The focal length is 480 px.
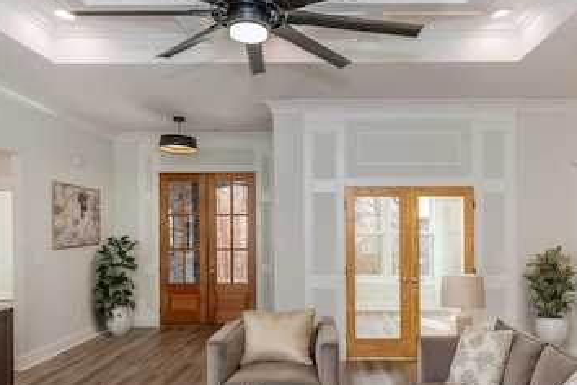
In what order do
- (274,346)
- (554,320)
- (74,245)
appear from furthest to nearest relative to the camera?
(74,245)
(554,320)
(274,346)

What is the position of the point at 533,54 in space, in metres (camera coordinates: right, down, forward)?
(2.05, -1.14, 4.08)

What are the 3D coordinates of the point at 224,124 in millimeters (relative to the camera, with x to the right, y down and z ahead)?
(-899, -931, 6954)

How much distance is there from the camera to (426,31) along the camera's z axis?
13.7 ft

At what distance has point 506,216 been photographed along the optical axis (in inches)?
216

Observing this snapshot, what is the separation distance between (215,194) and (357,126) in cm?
295

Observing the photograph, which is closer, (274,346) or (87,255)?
(274,346)

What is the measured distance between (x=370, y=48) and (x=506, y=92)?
183 cm

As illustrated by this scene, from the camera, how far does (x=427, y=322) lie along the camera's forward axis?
5.44 meters

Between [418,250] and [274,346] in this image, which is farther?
[418,250]

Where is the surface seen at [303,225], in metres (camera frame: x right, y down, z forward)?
(0.19, 0.40, 5.61)

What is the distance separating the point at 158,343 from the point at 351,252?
2891 millimetres

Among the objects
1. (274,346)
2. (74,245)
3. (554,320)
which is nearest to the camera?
(274,346)

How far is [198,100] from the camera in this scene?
5584 mm

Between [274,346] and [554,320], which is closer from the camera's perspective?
[274,346]

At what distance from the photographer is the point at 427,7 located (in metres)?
3.69

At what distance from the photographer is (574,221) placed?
17.9 feet

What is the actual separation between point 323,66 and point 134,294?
492 cm

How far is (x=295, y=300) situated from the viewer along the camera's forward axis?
5557 mm

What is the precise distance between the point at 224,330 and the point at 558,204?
4.16 m

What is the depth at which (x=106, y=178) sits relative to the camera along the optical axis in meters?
7.36

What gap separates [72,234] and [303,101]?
11.3 ft

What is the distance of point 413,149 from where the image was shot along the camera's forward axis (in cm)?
560
